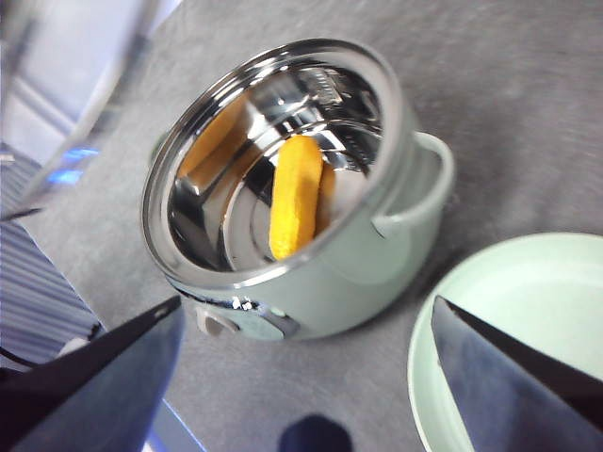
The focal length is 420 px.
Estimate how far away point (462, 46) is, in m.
0.48
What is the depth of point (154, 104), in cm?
76.2
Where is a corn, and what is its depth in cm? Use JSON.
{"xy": [294, 197], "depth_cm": 36.9}
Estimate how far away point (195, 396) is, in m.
0.42
